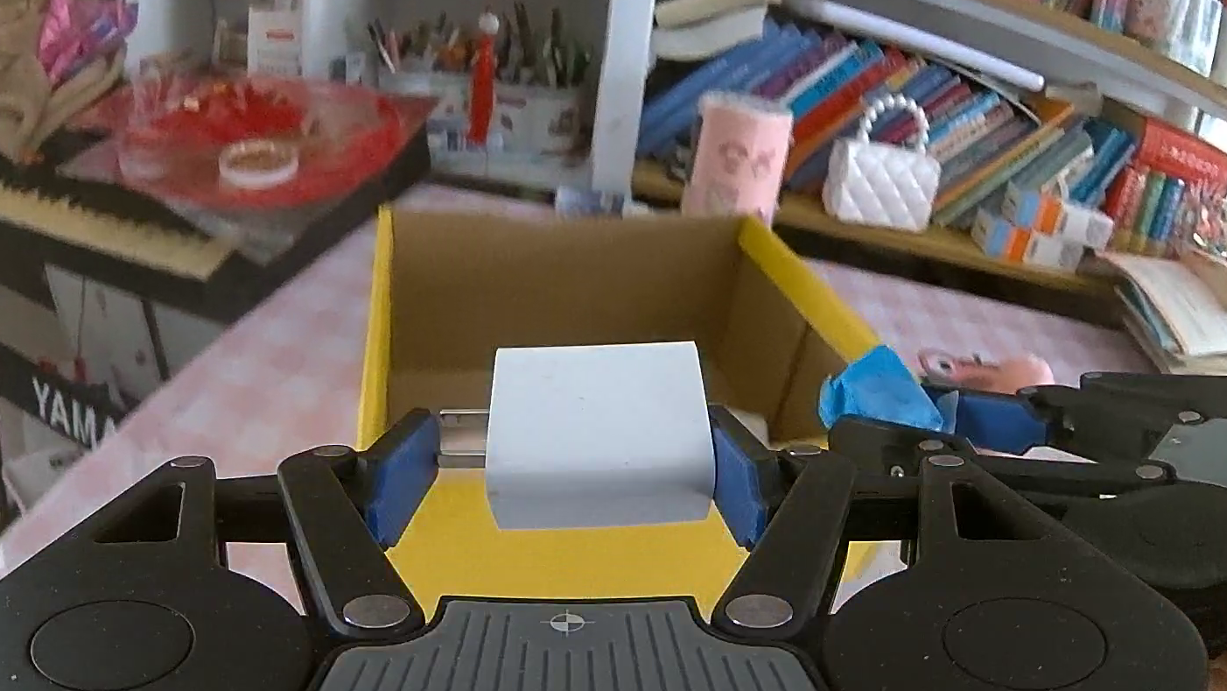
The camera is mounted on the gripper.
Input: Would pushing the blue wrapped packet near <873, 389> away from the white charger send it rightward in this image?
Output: yes
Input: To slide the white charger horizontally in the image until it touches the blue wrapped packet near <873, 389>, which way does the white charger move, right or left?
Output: right
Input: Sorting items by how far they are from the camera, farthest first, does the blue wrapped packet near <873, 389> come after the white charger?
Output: no
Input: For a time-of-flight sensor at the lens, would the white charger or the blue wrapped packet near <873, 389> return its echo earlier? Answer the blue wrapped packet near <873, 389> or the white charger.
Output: the white charger
